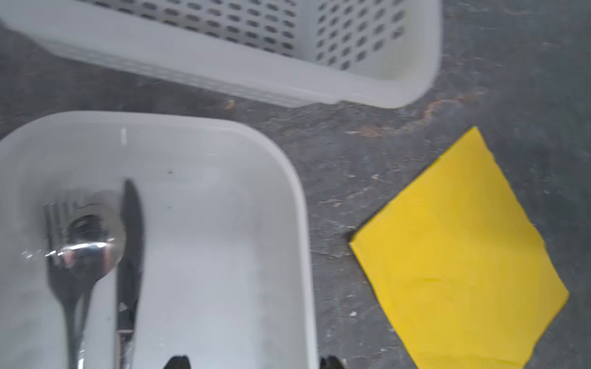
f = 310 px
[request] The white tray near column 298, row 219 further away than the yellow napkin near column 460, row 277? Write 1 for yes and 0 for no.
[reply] 0
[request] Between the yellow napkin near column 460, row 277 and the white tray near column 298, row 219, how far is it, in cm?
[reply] 21.1 centimeters
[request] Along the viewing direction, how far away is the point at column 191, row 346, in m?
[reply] Approximately 0.198 meters.
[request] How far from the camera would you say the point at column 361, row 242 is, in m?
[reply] Its depth is about 0.269 meters.
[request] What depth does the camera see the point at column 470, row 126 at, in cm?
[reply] It's 35.4 centimeters away.
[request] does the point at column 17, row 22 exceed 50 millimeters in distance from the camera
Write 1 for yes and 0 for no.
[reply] 1
